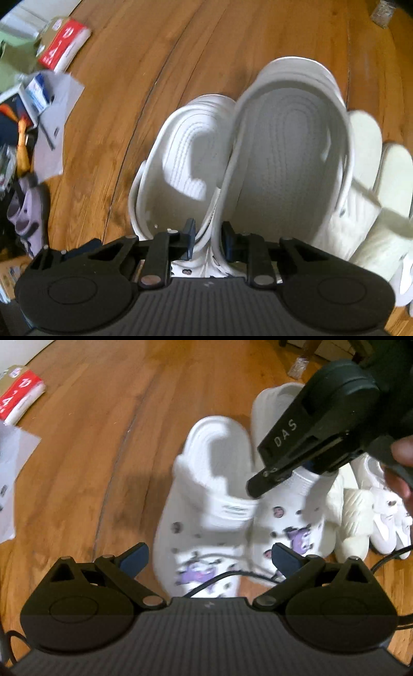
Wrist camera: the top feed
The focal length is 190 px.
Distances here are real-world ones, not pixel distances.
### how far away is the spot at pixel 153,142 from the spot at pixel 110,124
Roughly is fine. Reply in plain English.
Straight-line distance, the spot at pixel 110,124 to the spot at pixel 153,142: 5 inches.

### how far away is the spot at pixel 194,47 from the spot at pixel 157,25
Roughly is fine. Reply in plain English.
Straight-line distance, the spot at pixel 157,25 to the spot at pixel 194,47: 6 inches.

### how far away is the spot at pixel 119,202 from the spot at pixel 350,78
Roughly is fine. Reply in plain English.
Straight-line distance, the spot at pixel 350,78 to the spot at pixel 119,202: 21 inches.

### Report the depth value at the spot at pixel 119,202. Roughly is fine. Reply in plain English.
The distance from the camera to the spot at pixel 119,202 is 14 inches.

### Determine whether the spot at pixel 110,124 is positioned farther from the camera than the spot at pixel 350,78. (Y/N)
Y

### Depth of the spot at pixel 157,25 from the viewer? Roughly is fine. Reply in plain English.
The distance from the camera to the spot at pixel 157,25 is 14 inches.

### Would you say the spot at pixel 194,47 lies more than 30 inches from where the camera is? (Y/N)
N

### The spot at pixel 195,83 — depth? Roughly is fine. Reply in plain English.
The distance between the camera and the spot at pixel 195,83 comes out to 13 inches.

